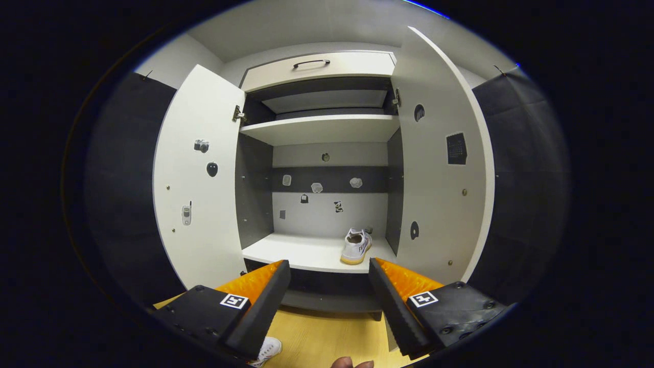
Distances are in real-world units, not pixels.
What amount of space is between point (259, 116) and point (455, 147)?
0.607 m

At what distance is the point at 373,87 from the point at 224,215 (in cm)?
61.5

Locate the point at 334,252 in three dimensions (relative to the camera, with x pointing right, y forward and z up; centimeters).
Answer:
(2.3, 50.2, -24.3)

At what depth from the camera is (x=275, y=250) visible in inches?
19.71

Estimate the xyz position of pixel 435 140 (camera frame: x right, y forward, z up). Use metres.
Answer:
(0.163, 0.197, 0.082)

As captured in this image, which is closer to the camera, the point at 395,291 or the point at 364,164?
the point at 395,291

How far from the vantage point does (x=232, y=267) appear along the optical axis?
0.369 metres

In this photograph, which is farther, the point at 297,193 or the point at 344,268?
the point at 297,193

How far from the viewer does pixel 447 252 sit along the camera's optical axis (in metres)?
0.154

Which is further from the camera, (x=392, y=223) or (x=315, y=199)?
(x=315, y=199)

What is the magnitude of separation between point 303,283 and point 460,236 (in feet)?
1.989

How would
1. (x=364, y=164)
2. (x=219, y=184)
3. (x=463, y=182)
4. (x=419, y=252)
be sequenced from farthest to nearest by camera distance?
(x=364, y=164) > (x=219, y=184) > (x=419, y=252) > (x=463, y=182)

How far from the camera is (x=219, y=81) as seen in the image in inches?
10.53

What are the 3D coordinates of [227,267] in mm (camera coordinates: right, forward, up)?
(-285, 348, -254)

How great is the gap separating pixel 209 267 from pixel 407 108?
63.1cm

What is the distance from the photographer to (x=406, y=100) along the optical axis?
0.922 feet

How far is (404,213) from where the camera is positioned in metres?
0.342

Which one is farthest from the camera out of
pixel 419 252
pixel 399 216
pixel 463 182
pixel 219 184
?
pixel 399 216

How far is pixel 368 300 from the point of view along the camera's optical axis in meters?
0.421

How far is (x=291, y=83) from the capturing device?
0.386 m

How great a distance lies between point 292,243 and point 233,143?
0.442 m

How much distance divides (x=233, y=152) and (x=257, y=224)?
32.1 cm

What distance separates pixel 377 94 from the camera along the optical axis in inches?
18.34
